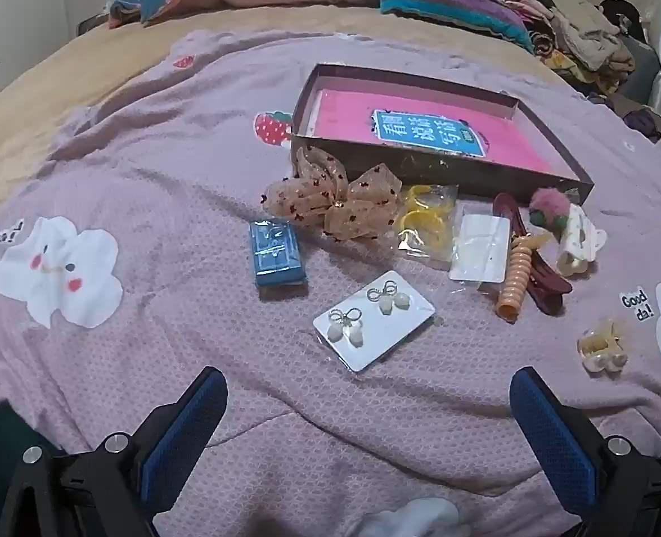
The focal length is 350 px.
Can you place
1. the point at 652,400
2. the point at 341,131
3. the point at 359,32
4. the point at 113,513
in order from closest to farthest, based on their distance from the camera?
the point at 113,513 < the point at 652,400 < the point at 341,131 < the point at 359,32

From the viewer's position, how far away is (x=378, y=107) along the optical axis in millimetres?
406

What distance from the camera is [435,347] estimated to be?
0.640 feet

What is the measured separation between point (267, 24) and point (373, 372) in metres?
0.961

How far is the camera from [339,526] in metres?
0.150

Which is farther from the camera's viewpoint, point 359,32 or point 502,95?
point 359,32

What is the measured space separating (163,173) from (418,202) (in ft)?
0.743

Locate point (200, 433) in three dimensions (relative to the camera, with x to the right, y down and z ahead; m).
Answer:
(-0.039, 0.047, 0.088)

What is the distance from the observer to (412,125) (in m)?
0.367

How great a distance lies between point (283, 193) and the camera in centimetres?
22.2

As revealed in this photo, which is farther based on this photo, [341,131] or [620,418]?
[341,131]

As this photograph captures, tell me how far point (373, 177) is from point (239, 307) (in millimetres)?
131

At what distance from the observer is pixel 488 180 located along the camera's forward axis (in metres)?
0.281

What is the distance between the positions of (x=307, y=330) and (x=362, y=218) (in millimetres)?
82

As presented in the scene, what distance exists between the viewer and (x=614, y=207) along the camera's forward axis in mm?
313

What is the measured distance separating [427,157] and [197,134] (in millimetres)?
239

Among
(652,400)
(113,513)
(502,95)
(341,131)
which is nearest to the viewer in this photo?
(113,513)

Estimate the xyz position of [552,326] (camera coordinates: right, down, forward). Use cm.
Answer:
(16.0, 4.2, 21.3)

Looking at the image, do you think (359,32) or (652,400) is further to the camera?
(359,32)

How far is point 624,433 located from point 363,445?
214 mm

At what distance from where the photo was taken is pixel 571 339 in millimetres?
206

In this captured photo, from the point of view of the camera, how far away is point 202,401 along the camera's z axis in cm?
9.2

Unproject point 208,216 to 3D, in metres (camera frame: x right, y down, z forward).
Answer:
(-0.095, -0.040, 0.255)
